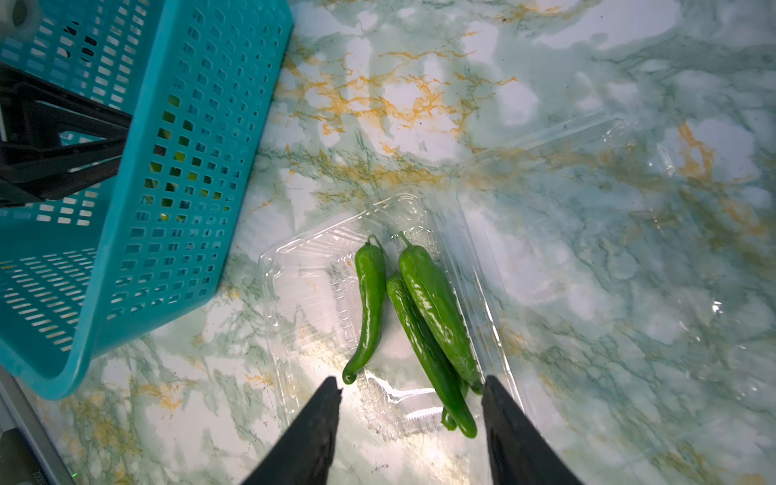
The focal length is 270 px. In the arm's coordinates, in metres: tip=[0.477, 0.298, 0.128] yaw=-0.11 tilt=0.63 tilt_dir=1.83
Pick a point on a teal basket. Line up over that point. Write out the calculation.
Teal basket: pixel (111, 256)
Where the gripper would land: (435, 339)
Gap right in the picture ≈ -0.190 m
Gap up in the picture ≈ 0.046 m
Picture right, in the arm's axes = (cos(yaw), sin(yaw)) = (cos(-0.11), sin(-0.11)) = (0.994, -0.110)
Picture up, in the arm's axes = (-sin(yaw), cos(yaw)) = (0.110, 0.994)
Move = gap right × picture right + gap up × picture up = -0.190 × (0.994, -0.110) + 0.046 × (0.110, 0.994) = (-0.184, 0.067) m
Target = tip + move = (0.477, 0.298) + (-0.184, 0.067) = (0.293, 0.365) m
Distance to move = √((-0.184)² + 0.067²) = 0.196 m
Lined up to begin with (within 0.02 m)? 0.196 ≥ 0.02, so no
